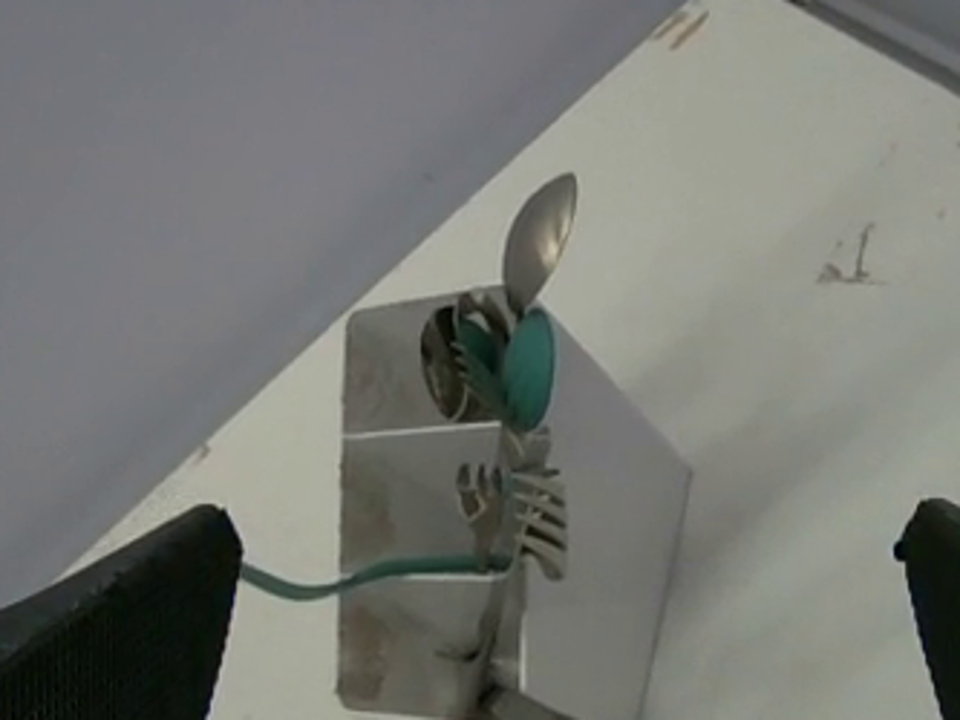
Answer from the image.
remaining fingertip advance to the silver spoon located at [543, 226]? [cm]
Ignoring sideways offset, the silver spoon located at [543, 226] is ahead of the fingertips along the approach axis by 19.8 centimeters.
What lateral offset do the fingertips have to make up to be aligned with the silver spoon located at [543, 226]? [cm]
The side-to-side move that centers the gripper on the silver spoon located at [543, 226] is 1.2 centimeters left.
